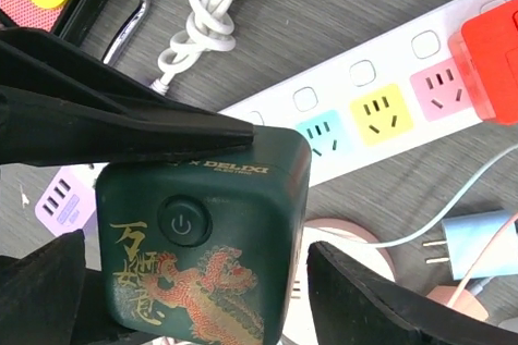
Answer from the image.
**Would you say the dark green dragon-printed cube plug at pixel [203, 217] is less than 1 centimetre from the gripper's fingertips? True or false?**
False

